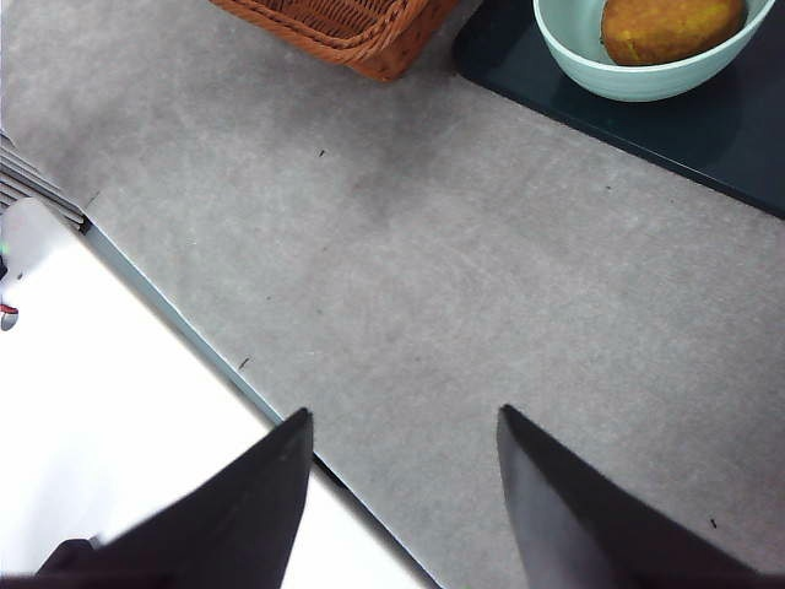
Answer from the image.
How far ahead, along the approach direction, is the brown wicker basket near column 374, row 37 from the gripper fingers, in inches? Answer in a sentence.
Moving straight along its axis, the tool tip reaches the level of the brown wicker basket near column 374, row 37 after 10 in.

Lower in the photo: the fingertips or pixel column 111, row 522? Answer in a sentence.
In the photo, pixel column 111, row 522 appears lower than the fingertips.

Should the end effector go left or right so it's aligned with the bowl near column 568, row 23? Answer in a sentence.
To grasp the bowl near column 568, row 23, the jaws have to slide right.

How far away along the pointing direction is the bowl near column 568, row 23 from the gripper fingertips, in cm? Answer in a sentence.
The approach-axis offset between the TCP and the bowl near column 568, row 23 is 27 cm.

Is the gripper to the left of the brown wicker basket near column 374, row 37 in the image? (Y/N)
N

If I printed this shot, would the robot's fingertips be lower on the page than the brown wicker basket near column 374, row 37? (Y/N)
Y.

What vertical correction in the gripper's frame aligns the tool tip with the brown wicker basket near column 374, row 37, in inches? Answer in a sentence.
The up/down offset of the brown wicker basket near column 374, row 37 from the tool axis, in the end effector's frame, is 4 in up.

